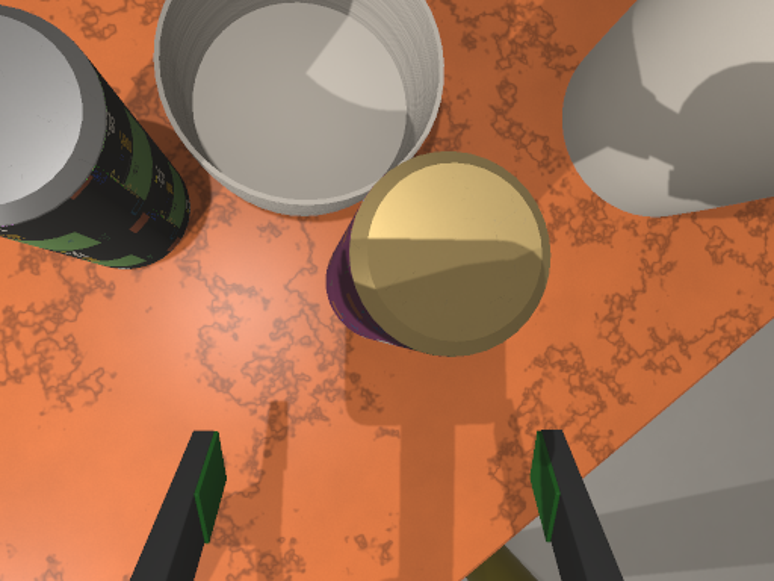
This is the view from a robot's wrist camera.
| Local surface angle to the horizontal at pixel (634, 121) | 88° |
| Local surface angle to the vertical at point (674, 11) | 1° |
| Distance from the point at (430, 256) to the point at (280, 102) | 16 cm |
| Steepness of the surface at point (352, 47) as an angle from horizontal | 0° |
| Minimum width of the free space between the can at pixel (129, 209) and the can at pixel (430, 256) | 6 cm |
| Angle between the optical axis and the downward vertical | 9° |
